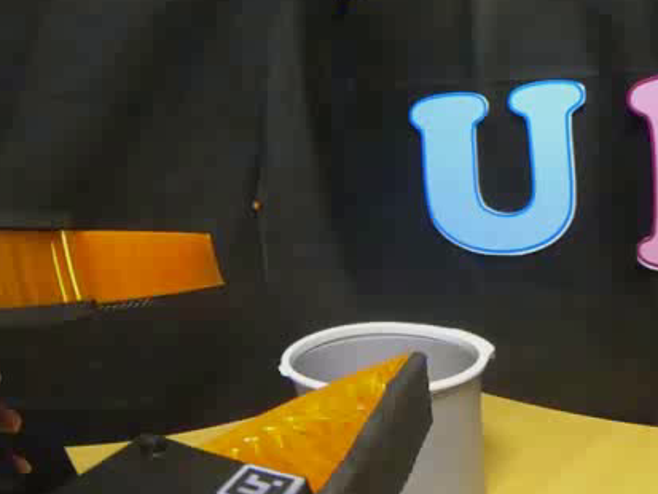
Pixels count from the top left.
The white garbage bin at pixel <451, 448> is at a depth of 484 mm.
The yellow desktop at pixel <552, 480> is at a depth of 564 mm.
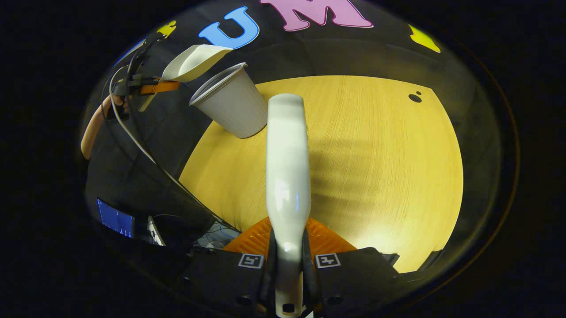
The white garbage bin at pixel <231, 106> is at a depth of 368 mm.
Point <287, 266> is at a depth of 81 mm.
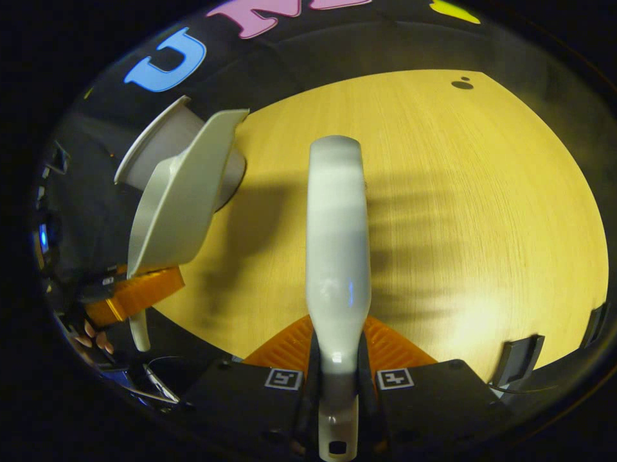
The small broom at pixel <337, 237> is at a depth of 101 mm.
Point <242, 356> is at a depth of 286 mm.
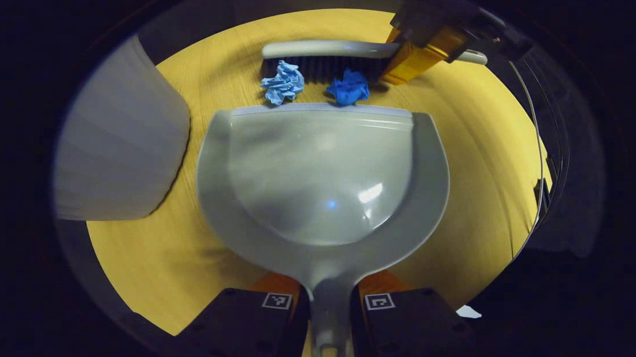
The table at pixel <478, 169> is at a depth of 138 mm.
Point <286, 179> is at a depth of 130 mm.
